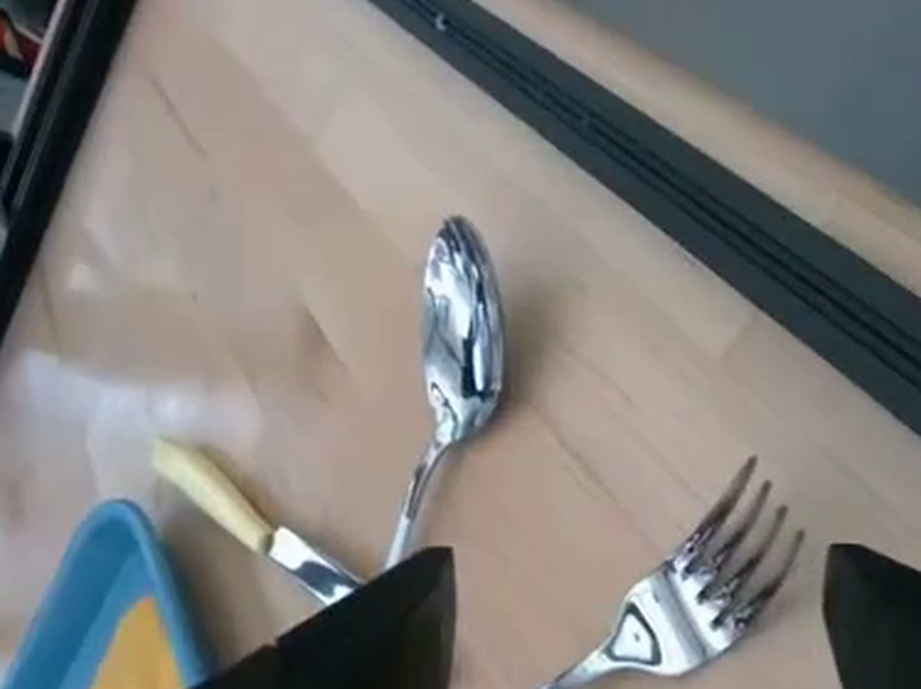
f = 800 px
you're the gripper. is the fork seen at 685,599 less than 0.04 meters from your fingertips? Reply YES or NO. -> NO
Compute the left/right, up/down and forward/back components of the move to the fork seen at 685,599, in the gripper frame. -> Right: 0.020 meters, then down: 0.046 meters, then forward: 0.068 meters
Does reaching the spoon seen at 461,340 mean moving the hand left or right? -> Left!
